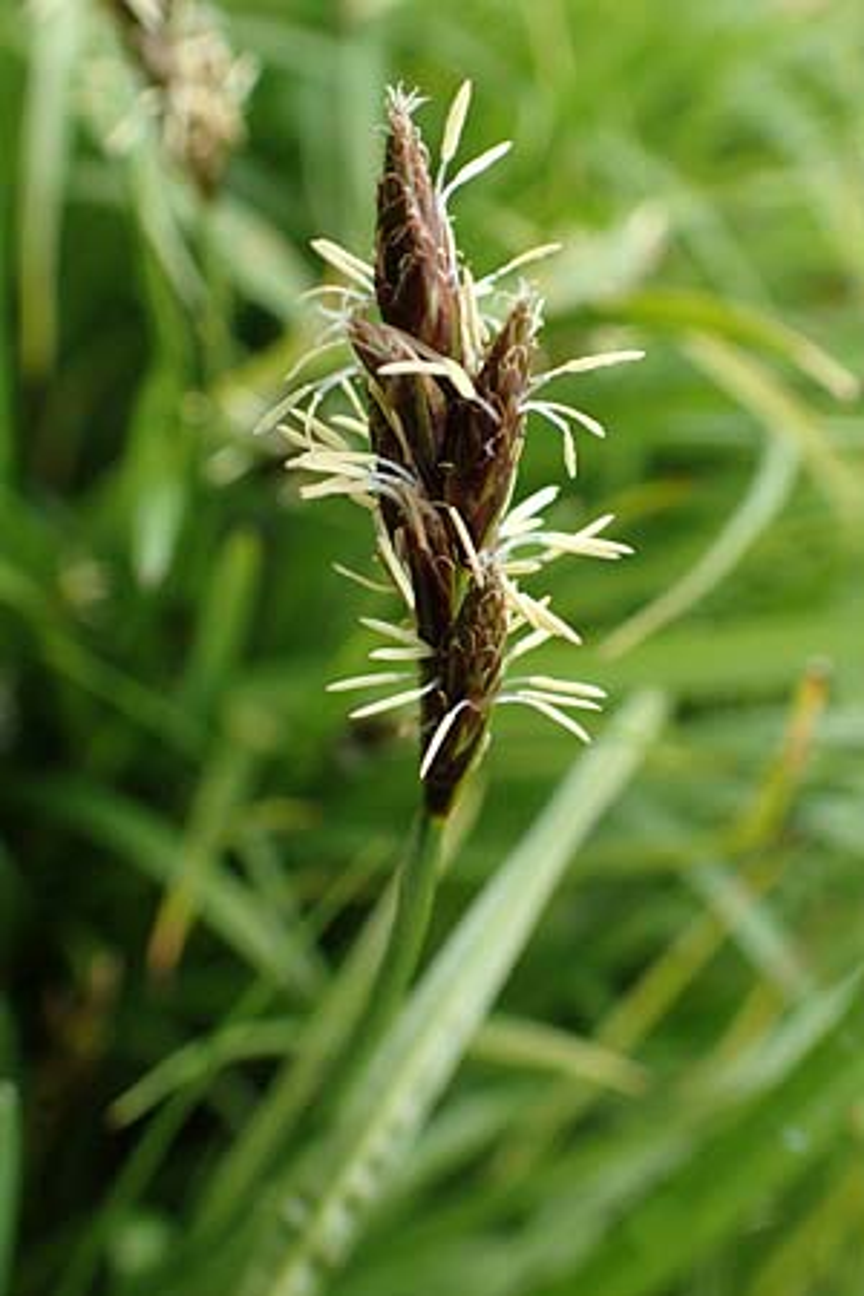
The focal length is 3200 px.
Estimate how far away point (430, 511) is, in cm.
9.2
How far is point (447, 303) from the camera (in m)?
0.090
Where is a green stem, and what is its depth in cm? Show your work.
Pixel: (398, 946)
Edges: (338, 1098), (439, 819)
Size in pixels = sqrt((439 - 338)**2 + (1098 - 819)**2) = 297 px
Physical size ~ 1.0 cm
Distance from the camera = focal length * physical size / size in pixels = 3200 * 1.0 / 297 = 10.8 cm
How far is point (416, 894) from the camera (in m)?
0.106
